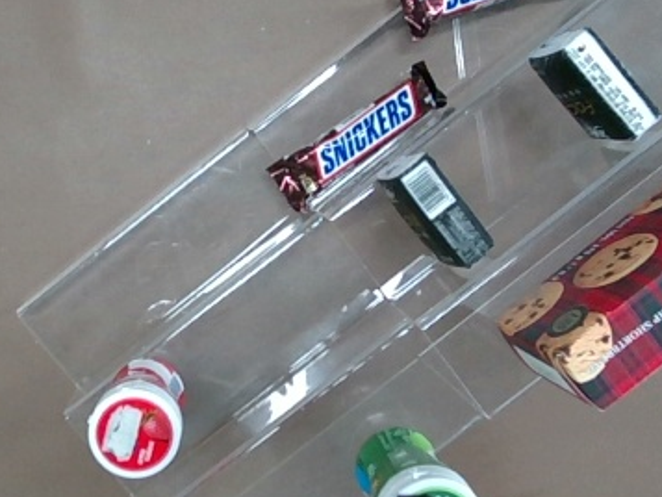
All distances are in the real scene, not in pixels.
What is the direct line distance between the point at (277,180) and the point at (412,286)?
15.3 cm.
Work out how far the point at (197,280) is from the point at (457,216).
23.3 cm.
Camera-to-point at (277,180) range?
51.5 cm.
